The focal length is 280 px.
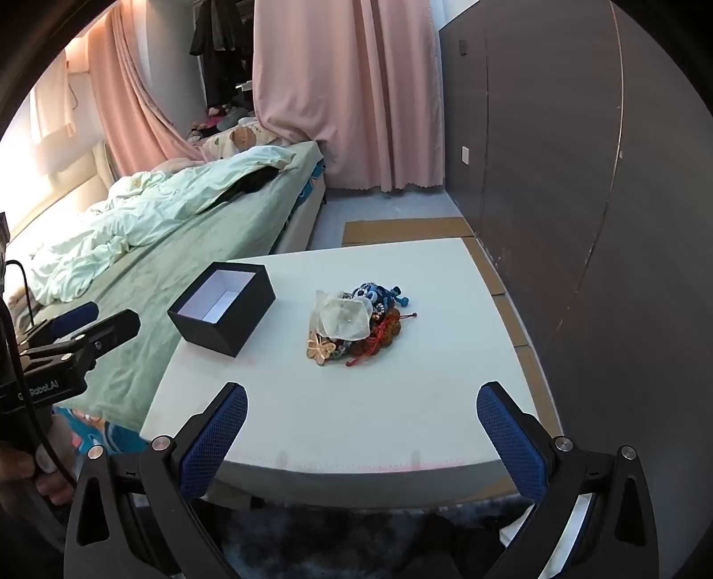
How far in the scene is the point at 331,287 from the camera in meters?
0.39

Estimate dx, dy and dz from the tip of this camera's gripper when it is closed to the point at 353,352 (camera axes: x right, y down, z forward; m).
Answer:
(-0.009, 0.013, 0.167)

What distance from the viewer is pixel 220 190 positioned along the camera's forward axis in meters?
0.77

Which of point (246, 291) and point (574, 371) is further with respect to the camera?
point (574, 371)

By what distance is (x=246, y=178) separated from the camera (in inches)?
31.43

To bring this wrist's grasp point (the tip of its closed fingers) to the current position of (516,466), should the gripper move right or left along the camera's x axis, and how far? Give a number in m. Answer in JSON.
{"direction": "right", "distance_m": 0.050}

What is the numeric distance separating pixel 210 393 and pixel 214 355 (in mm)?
61

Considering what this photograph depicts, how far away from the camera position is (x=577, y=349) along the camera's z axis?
528mm

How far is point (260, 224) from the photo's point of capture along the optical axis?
67.0 cm

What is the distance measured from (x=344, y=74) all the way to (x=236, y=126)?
2.806 ft

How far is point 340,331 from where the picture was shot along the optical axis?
28.2 cm

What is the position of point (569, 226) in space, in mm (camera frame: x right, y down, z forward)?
(531, -204, 530)

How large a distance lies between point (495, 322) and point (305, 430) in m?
0.24

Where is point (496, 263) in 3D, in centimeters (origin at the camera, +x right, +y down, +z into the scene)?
(57.6, -18.2, 105.7)

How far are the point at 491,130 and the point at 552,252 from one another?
24.01 inches

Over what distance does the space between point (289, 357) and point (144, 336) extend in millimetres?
290

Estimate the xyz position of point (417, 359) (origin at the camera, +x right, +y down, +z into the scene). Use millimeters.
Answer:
(60, 57, 286)

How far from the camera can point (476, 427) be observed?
21.6 cm

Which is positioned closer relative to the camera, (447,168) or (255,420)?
(255,420)

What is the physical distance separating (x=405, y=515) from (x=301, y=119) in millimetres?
1865

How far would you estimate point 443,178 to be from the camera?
1629 mm

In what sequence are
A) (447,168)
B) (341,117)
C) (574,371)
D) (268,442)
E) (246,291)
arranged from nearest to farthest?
(268,442) < (246,291) < (574,371) < (341,117) < (447,168)

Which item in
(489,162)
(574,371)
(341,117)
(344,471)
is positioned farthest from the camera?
(341,117)

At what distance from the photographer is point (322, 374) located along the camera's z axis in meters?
0.29

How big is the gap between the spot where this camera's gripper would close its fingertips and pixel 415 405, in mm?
140

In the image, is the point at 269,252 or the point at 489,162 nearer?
the point at 269,252

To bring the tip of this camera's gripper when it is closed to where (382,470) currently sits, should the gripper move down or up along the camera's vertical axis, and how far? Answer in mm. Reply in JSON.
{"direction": "down", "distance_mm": 101}
